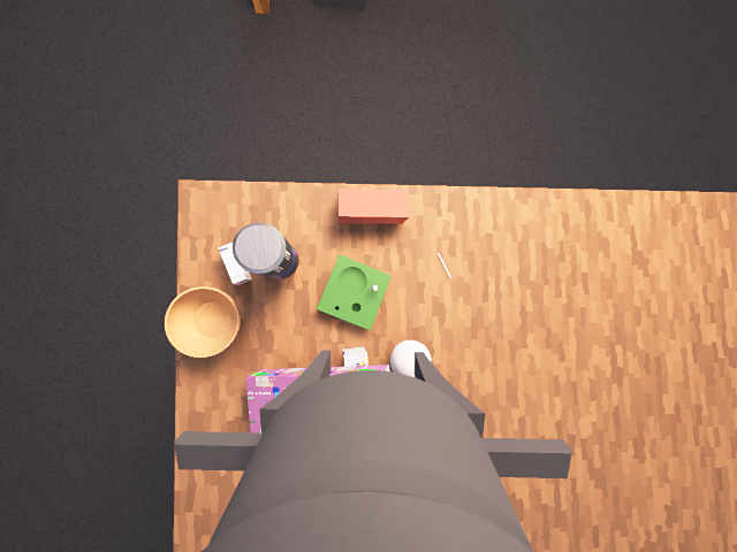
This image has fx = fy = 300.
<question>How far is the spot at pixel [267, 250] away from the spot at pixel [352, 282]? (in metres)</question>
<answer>around 0.157 meters</answer>
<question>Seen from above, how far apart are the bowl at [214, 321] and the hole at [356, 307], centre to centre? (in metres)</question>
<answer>around 0.199 meters</answer>
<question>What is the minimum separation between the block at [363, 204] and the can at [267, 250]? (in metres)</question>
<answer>around 0.074 meters</answer>
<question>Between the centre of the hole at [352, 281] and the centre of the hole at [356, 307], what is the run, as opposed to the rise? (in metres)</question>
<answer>around 0.038 meters</answer>
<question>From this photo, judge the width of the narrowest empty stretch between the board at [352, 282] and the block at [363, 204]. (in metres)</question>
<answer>around 0.048 meters</answer>
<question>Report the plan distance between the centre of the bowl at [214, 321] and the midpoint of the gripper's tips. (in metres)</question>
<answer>around 0.185 meters</answer>
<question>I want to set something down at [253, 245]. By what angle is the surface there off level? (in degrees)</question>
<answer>around 0 degrees</answer>
